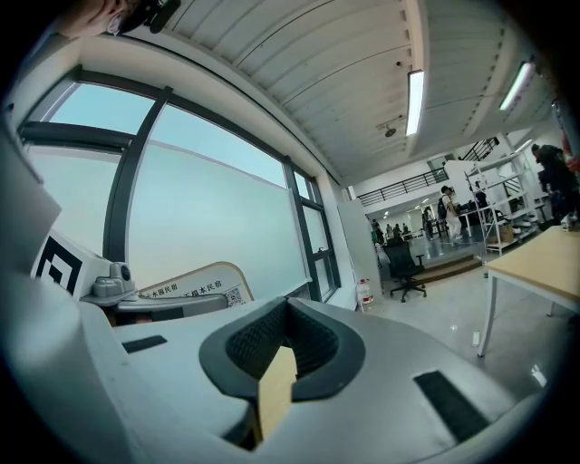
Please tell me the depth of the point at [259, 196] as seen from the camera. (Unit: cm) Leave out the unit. 134.3
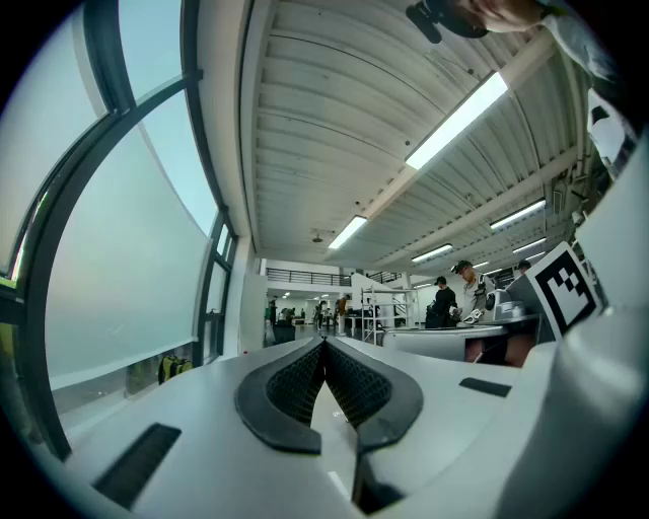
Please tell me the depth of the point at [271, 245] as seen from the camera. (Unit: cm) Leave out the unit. 388.4
